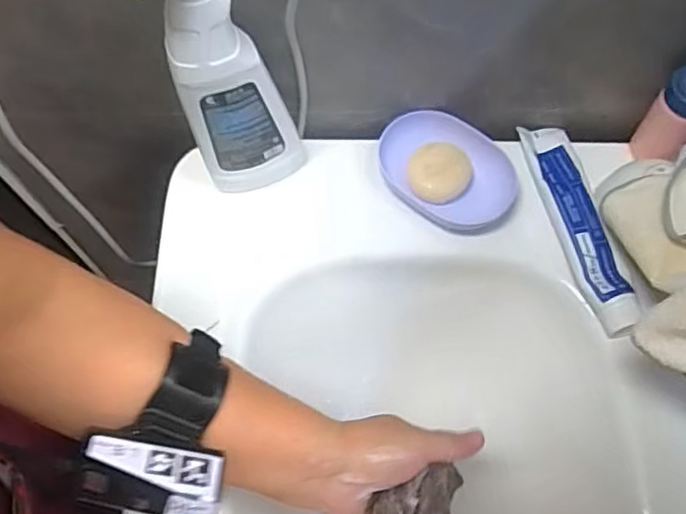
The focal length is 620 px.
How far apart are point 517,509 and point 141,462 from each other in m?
0.375

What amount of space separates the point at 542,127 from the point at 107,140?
42.5 cm

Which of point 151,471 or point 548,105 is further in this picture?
point 548,105

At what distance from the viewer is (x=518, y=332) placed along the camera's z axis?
53.9 cm

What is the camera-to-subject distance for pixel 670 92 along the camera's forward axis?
1.675 feet

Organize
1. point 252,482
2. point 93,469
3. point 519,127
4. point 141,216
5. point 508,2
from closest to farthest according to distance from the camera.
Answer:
point 93,469 → point 252,482 → point 508,2 → point 519,127 → point 141,216

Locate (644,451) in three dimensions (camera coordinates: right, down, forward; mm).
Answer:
(250, 161, 503)

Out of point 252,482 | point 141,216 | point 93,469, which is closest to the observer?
point 93,469

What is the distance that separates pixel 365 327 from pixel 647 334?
25.4 cm

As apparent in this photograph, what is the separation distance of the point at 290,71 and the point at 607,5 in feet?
0.848

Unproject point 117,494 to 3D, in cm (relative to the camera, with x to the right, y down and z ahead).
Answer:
(-10.7, 11.3, 30.0)

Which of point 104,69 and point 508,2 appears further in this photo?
point 104,69

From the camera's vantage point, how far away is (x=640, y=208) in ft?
1.606

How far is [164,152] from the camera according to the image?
64.1cm

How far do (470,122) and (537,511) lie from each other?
0.357 meters

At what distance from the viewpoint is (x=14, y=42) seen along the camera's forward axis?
49.7 centimetres

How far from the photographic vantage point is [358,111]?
0.575 m

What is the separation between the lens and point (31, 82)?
0.539 metres

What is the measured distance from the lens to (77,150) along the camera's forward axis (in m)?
0.628

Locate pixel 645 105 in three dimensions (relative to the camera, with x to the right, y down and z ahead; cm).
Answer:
(28.0, -14.0, 56.1)

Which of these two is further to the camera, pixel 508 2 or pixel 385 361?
pixel 385 361

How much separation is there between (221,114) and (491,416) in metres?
0.350

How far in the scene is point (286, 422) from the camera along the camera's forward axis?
1.199 feet
